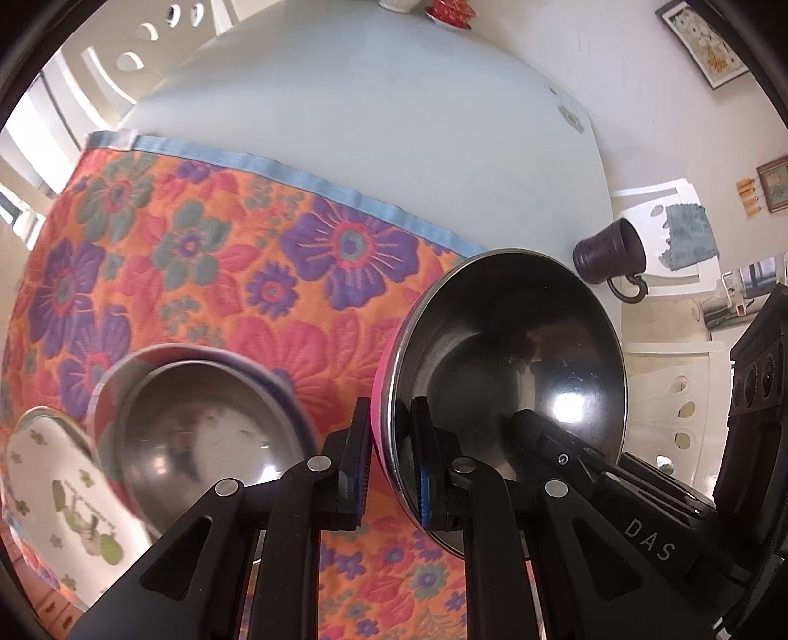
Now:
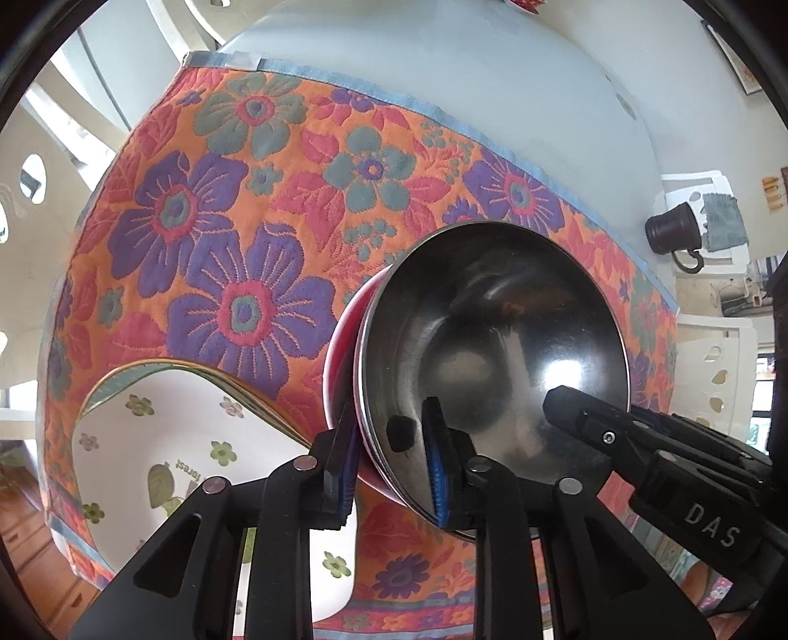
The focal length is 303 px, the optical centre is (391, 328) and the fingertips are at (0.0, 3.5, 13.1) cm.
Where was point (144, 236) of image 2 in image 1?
[47, 310]
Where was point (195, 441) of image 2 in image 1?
[71, 467]
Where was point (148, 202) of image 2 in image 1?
[50, 282]
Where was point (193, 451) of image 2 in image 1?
[71, 474]
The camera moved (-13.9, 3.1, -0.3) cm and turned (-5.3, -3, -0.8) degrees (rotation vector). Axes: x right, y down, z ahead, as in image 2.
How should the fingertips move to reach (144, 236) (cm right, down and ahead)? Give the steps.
In image 1: (47, 310)
Lens distortion: too large to triangulate
Estimated depth ≈ 15.3 cm
Right of the camera ≈ -17.4 cm
Down from the camera ≈ -6.5 cm
From the fingertips = (right, down, depth) − fingertips = (-17.4, -6.5, 15.3) − (0.0, 3.5, 13.1) = (-17.4, -10.0, 2.2) cm
Between the fingers? no
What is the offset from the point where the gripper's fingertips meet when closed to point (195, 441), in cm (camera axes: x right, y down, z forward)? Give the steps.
In image 1: (71, 467)
Lens distortion: too large to triangulate
Estimated depth ≈ 14.0 cm
Right of the camera ≈ -11.3 cm
Down from the camera ≈ 6.5 cm
From the fingertips = (right, down, depth) − fingertips = (-11.3, 6.5, 14.0) − (0.0, 3.5, 13.1) = (-11.3, 3.0, 0.9) cm
Between the fingers? no
